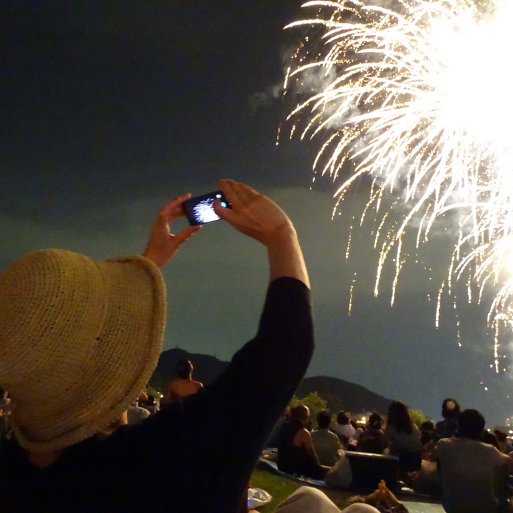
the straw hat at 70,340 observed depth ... 39.2 inches
